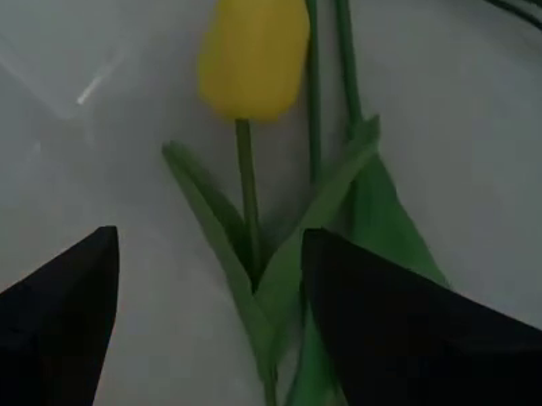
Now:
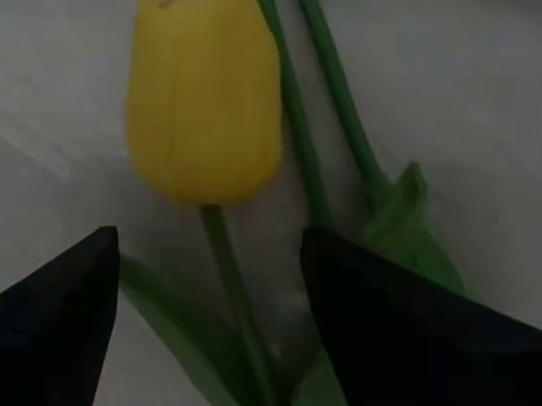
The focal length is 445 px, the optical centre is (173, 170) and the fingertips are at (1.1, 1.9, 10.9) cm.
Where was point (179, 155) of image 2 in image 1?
[229, 87]
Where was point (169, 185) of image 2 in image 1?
[216, 103]
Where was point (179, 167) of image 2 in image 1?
[227, 95]
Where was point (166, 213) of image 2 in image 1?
[208, 123]
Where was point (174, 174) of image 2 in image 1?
[222, 99]
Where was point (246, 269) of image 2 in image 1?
[261, 170]
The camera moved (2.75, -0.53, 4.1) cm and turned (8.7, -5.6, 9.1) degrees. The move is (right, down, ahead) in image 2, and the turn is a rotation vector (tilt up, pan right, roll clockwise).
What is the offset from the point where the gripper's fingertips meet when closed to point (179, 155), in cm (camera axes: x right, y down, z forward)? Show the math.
Match in image 1: (229, 87)
Lens distortion: small
With the camera's turn undone = (229, 87) rotated by (-8.7, 5.6, -9.1) degrees = (264, 143)
Shift in x = 264 - 179 = 85 px
Pixels from centre = 264 - 173 = 91 px
Depth = (focal length * move right - pixels from centre * move ahead) / shift = (445 * 2.75 - 91 * 4.1) / 85 = (1223.75 - 373.1) / 85 = 850.65 / 85 = 10.0 cm
Right of the camera = (x - centre x) * depth / focal length = (179 - 173) * 10.0 / 445 = 0.1 cm
Down from the camera = (y - centre y) * depth / focal length = (155 - 170) * 10.0 / 445 = -0.3 cm
From the fingertips = (right, down, depth) - fingertips = (0.1, -0.3, 10.0) - (1.1, 1.9, 10.9) = (-1.0, -2.2, -0.9) cm
Between the fingers? no
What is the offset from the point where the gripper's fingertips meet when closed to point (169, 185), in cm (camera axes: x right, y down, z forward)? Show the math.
Match in image 1: (216, 103)
Lens distortion: small
With the camera's turn undone = (216, 103) rotated by (-8.7, 5.6, -9.1) degrees = (254, 161)
Shift in x = 254 - 169 = 85 px
Pixels from centre = 254 - 173 = 81 px
Depth = (focal length * move right - pixels from centre * move ahead) / shift = (445 * 2.75 - 81 * 4.1) / 85 = (1223.75 - 332.1) / 85 = 891.65 / 85 = 10.5 cm
Right of the camera = (x - centre x) * depth / focal length = (169 - 173) * 10.5 / 445 = -0.1 cm
Down from the camera = (y - centre y) * depth / focal length = (185 - 170) * 10.5 / 445 = 0.4 cm
From the fingertips = (right, down, depth) - fingertips = (-0.1, 0.4, 10.5) - (1.1, 1.9, 10.9) = (-1.2, -1.5, -0.4) cm
Between the fingers? maybe
